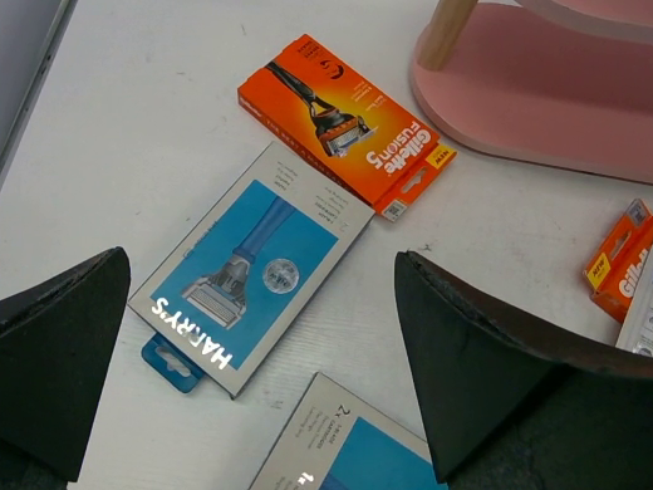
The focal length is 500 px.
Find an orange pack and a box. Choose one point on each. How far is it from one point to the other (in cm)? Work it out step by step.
Orange pack: pixel (323, 108), depth ≈ 47.1 cm
Box: pixel (225, 295), depth ≈ 39.0 cm
Gap across the image ≈ 18.3 cm
Depth gap = 47.1 - 39.0 = 8.1 cm
Distance = sqrt(gap across the image^2 + depth gap^2) = sqrt(18.3^2 + 8.1^2) = 20.0 cm
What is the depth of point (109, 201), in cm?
45.7
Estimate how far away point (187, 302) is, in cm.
38.7
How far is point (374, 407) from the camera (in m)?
0.39
